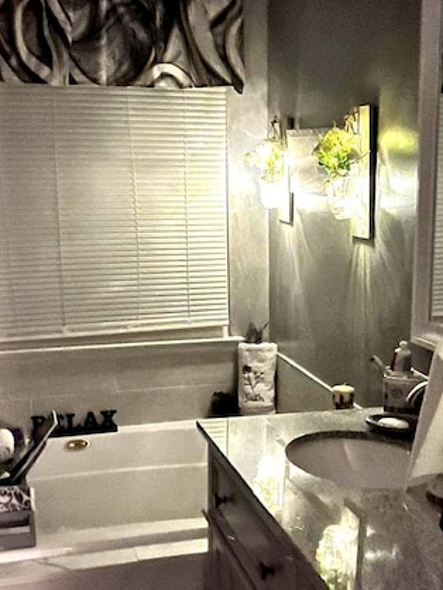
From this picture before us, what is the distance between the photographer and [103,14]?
314 cm

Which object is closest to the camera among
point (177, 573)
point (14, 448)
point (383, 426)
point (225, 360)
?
point (383, 426)

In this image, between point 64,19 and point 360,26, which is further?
point 64,19

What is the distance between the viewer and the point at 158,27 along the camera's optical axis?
3215 millimetres

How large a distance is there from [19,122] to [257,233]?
3.21ft

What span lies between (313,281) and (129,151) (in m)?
0.88

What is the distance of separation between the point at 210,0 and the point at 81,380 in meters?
1.48

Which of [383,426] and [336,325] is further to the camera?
[336,325]

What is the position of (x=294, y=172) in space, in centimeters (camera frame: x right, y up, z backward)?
(26, 43, -310)

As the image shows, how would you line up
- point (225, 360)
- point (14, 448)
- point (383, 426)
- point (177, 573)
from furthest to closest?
point (225, 360), point (14, 448), point (177, 573), point (383, 426)

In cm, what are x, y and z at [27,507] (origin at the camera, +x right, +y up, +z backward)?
(-56, -61, -253)

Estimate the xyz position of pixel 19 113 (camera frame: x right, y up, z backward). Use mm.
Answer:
(-713, 638, -3210)

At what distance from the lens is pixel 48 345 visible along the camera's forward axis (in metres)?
3.34

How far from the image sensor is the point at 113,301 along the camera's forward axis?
11.1 ft

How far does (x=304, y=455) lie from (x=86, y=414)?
159cm

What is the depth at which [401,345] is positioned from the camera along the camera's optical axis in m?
2.11

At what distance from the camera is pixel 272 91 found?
10.9ft

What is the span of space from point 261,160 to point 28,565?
1651 mm

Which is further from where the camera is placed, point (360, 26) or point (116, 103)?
point (116, 103)

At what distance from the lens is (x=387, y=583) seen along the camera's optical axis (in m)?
1.26

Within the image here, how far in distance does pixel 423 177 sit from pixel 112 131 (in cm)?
150

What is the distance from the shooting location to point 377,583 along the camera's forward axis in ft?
4.14

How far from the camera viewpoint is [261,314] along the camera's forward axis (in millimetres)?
3550
